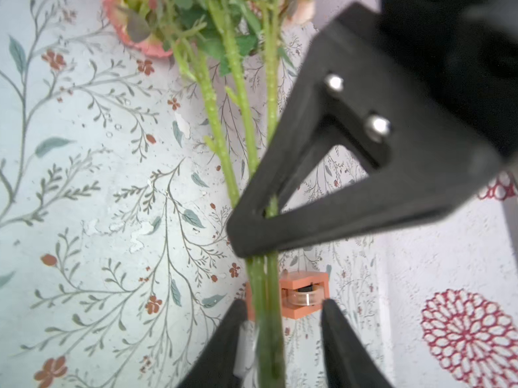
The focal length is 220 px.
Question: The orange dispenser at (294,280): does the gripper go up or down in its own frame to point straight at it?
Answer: It's down in the gripper's frame.

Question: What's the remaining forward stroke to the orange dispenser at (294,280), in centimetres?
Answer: Roughly 14.7 centimetres ahead of the tips.

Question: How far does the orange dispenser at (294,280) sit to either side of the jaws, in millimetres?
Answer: Estimate: 11 millimetres right.

